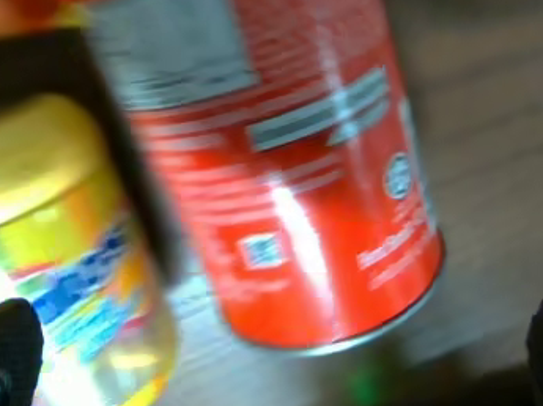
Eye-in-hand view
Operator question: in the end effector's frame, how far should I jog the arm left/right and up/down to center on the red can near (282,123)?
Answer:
right by 0.1 cm, up by 3.4 cm
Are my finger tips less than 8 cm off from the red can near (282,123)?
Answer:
yes
